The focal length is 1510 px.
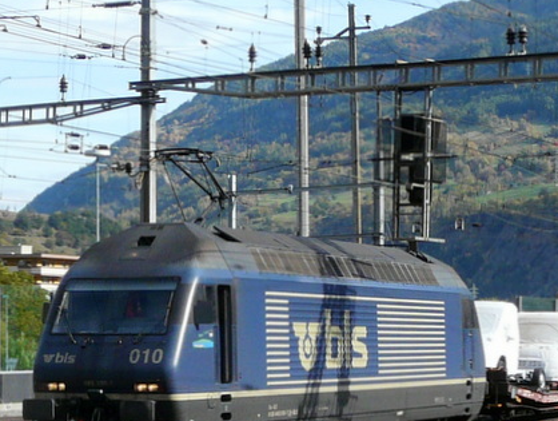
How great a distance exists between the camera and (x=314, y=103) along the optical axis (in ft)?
140

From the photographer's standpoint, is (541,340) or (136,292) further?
(541,340)

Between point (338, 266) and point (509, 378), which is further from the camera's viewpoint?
point (509, 378)

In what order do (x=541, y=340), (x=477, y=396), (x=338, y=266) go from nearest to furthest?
(x=338, y=266) → (x=477, y=396) → (x=541, y=340)

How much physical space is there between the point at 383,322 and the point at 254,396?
4373mm

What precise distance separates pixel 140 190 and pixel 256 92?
168 inches

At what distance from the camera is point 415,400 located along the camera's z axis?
83.0 ft

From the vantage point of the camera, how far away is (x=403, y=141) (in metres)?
25.2

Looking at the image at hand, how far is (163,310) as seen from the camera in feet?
63.1

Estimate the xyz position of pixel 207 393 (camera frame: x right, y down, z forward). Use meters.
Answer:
(-0.91, 2.34, 19.35)

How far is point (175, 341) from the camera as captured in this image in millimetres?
18964

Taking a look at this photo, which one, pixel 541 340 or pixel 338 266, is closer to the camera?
pixel 338 266

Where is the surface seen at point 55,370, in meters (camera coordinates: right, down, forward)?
(-2.89, 2.08, 19.73)

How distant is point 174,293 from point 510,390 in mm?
13701

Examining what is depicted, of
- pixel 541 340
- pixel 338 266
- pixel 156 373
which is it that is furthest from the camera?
pixel 541 340

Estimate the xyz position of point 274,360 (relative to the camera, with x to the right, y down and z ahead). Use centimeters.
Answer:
(-7, 206, 2082)

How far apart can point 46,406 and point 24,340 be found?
2034cm

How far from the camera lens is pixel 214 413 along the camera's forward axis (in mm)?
19486

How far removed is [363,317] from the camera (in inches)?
926

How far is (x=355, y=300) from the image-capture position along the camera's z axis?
76.5 ft

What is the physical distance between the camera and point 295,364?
2139cm

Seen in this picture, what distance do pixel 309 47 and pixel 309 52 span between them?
0.22 metres

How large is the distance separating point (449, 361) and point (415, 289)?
6.01 feet
